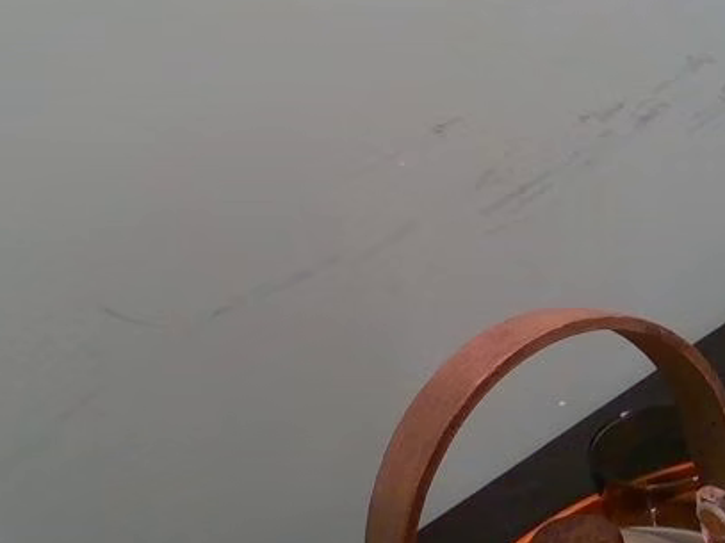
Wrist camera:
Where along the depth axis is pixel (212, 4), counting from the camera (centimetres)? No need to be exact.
34 centimetres
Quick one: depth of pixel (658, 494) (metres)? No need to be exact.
0.29 metres
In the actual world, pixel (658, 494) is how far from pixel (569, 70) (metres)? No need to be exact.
0.25 metres
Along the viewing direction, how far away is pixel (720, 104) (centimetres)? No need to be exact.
47 centimetres
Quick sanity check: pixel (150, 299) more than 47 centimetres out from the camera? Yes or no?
No
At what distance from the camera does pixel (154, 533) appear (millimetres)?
367 millimetres
